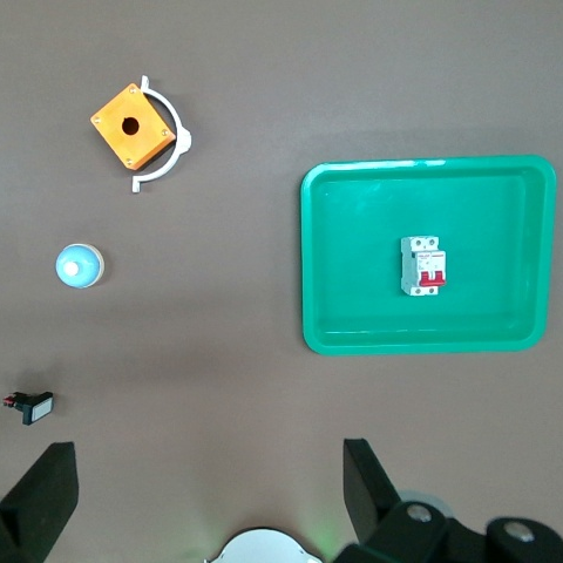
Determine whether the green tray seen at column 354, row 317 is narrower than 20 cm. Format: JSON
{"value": false}
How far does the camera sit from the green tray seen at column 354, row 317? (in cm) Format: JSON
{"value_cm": 65.5}
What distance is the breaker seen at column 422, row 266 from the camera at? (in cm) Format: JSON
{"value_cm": 57.6}
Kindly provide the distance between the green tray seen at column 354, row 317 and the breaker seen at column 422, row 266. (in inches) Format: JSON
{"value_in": 4.9}
